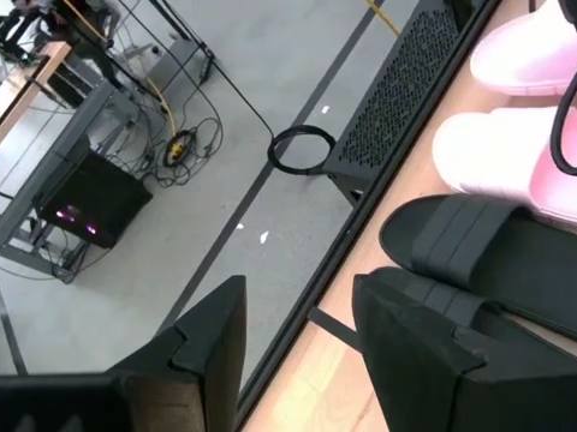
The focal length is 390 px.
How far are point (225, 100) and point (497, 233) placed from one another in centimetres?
249.8

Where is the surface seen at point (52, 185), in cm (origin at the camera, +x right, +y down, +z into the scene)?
(-137.7, -17.8, 216.6)

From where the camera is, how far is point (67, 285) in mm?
2573

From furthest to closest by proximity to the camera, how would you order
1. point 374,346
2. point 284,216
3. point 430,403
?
point 284,216, point 374,346, point 430,403

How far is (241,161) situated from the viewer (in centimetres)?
222.7

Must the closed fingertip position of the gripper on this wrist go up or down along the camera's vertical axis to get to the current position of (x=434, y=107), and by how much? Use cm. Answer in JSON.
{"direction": "up", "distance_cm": 17.5}

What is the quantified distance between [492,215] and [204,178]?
2099mm

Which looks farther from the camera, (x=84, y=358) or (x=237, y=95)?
(x=237, y=95)

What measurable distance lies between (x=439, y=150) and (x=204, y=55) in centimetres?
292.0

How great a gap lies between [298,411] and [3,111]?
2399 millimetres

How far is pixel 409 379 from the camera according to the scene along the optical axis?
0.074 meters

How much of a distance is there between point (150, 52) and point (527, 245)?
338.4 centimetres

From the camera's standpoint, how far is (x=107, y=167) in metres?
2.293

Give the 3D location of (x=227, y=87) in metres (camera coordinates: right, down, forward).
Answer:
(-0.430, -0.905, 2.714)

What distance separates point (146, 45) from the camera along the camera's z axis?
3.165m

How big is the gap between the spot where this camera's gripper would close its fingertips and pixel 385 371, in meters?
0.034

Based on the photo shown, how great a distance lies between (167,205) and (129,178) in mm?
310

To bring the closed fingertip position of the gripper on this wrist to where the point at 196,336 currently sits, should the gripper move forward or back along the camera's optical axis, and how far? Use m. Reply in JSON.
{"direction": "back", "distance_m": 0.042}

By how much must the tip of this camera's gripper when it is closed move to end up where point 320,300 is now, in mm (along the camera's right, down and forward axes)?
(38, 89, 395)

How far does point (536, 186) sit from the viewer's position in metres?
0.366

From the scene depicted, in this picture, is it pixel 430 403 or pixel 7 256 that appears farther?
pixel 7 256

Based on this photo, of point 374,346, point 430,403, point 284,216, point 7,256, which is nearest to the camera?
point 430,403

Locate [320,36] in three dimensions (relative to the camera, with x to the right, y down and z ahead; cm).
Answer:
(19.5, -112.7, 246.5)

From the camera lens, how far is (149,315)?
6.598 ft

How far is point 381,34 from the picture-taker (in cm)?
218.7

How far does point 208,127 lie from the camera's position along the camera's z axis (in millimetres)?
2581
